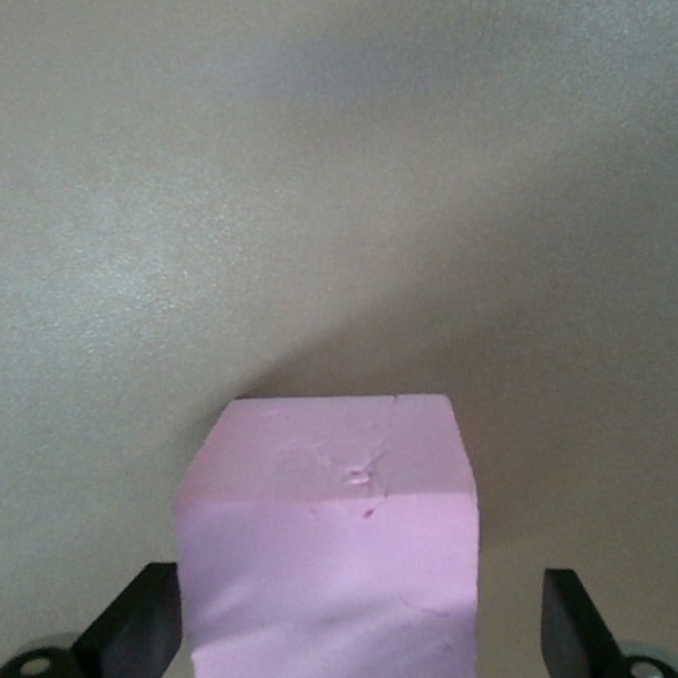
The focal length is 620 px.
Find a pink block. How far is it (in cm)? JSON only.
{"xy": [327, 510], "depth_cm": 12.7}
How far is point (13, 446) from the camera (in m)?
0.18
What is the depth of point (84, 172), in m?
0.16
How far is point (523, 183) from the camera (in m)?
0.17
